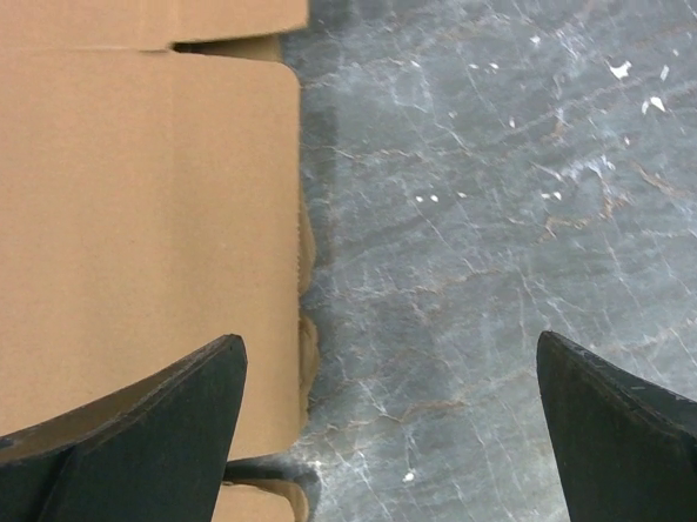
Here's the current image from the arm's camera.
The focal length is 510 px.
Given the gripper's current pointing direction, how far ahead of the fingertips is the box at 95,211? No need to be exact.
around 0.08 m
